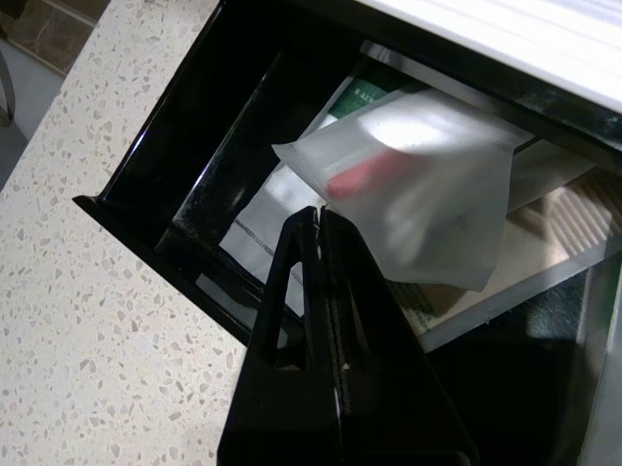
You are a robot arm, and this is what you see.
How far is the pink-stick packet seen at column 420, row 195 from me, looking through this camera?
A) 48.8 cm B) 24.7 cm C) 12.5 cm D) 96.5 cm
C
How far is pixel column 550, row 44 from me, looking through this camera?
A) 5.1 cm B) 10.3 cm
B
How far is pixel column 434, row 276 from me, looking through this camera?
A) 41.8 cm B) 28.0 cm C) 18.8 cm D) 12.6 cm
D
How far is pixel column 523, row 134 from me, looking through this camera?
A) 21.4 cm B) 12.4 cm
B
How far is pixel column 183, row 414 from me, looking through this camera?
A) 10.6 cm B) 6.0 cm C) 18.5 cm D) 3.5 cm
C
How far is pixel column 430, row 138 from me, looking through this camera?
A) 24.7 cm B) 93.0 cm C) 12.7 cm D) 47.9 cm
C
